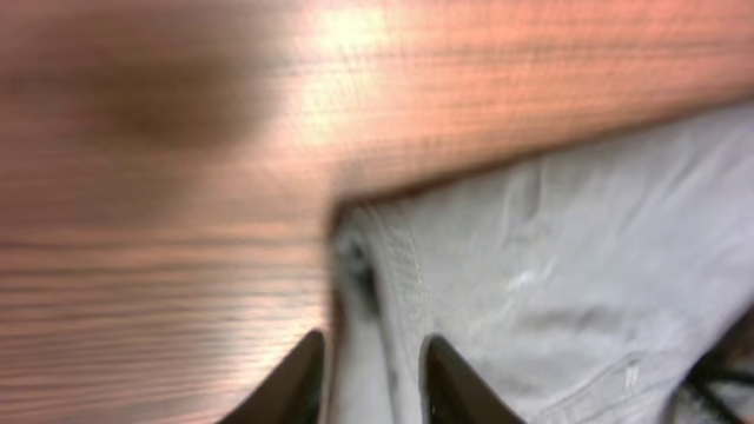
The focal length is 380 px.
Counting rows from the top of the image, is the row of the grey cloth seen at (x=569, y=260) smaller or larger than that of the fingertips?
Smaller.

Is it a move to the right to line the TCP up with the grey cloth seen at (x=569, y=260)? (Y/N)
Y.

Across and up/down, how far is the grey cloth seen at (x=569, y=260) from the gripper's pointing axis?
Right 0.104 m and down 0.042 m.

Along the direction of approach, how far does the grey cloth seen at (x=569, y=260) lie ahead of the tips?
0.103 m.

